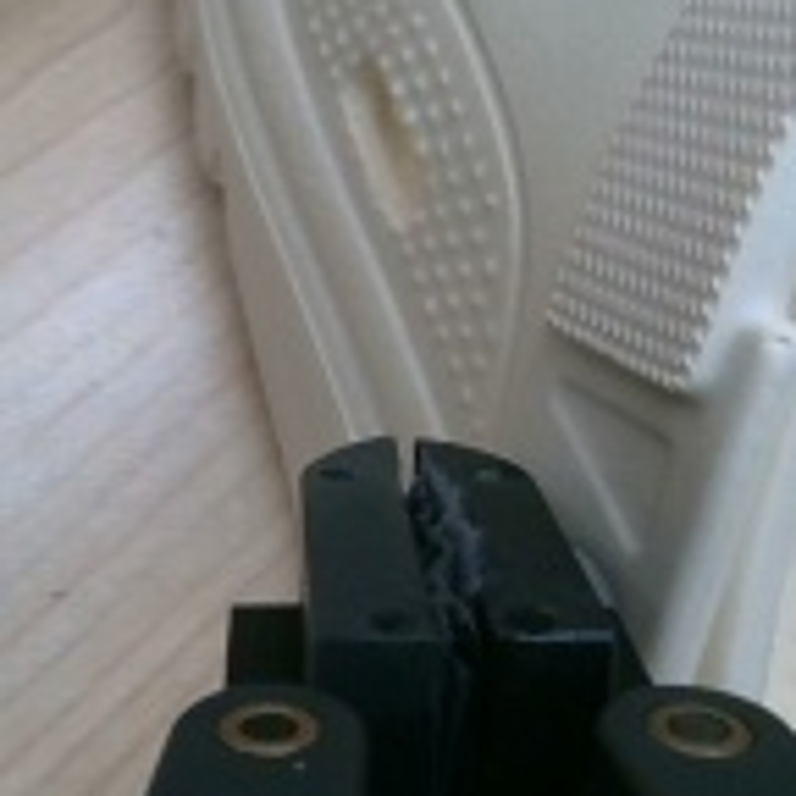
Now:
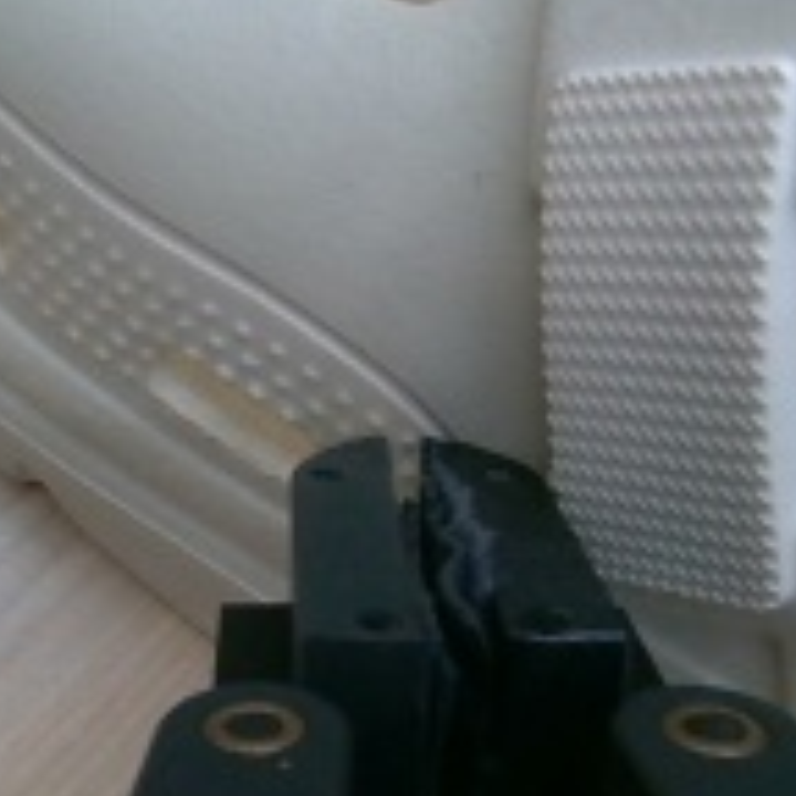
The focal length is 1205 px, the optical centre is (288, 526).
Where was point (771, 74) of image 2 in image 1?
moved
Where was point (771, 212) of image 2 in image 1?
moved
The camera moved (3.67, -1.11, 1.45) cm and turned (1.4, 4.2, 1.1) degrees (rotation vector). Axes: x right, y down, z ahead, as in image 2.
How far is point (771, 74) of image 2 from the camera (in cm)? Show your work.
Match in image 1: it moved, so can't triangulate
Depth by eye: about 7.9 cm
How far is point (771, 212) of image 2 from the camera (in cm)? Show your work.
Match in image 1: it moved, so can't triangulate
Depth by eye: about 8.2 cm
